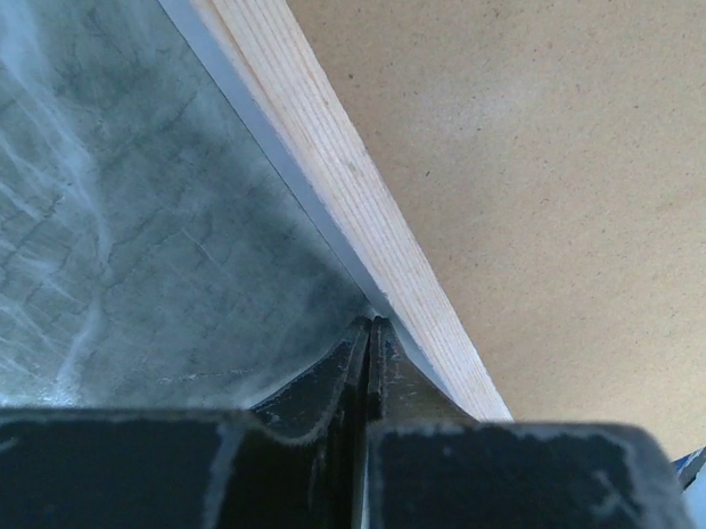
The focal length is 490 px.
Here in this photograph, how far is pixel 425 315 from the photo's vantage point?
137mm

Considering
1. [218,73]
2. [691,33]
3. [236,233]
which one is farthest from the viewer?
[691,33]

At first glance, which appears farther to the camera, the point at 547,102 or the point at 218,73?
the point at 547,102

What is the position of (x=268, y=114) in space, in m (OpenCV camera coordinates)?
(-0.016, -0.029, 0.096)

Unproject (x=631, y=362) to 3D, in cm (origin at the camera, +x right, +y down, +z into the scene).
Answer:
(12.3, 4.3, 20.6)

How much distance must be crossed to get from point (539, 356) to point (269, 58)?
0.495 ft

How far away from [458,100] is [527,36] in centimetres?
2.6

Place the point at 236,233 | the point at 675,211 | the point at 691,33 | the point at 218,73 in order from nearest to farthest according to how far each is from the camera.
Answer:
the point at 218,73, the point at 236,233, the point at 691,33, the point at 675,211

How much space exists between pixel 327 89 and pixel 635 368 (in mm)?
189

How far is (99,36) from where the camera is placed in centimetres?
9.4

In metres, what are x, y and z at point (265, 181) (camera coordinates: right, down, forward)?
(-0.021, -0.020, 0.120)

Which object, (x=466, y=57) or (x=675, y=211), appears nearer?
(x=466, y=57)

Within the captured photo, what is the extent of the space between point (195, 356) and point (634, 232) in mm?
154

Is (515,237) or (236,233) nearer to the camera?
(236,233)

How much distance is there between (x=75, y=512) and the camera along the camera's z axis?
31mm

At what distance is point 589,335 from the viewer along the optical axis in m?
0.190

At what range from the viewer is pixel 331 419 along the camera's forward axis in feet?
0.237

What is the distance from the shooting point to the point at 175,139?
10.6cm

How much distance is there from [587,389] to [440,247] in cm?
11.1

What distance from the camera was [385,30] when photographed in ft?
0.385

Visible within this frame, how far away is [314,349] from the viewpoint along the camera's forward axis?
147mm

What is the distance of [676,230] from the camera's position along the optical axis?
178mm
